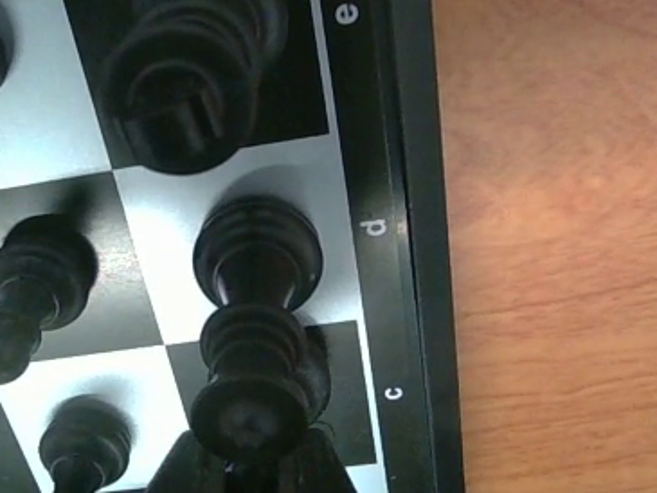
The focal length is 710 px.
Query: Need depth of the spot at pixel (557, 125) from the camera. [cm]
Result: Approximately 11.9 centimetres
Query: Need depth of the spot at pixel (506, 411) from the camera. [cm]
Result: Approximately 14.8 centimetres
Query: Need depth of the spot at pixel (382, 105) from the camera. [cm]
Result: Approximately 9.7 centimetres
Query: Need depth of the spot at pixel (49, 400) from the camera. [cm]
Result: Approximately 11.8 centimetres
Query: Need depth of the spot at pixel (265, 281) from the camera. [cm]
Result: Approximately 9.2 centimetres
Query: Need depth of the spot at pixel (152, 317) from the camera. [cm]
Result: Approximately 11.1 centimetres
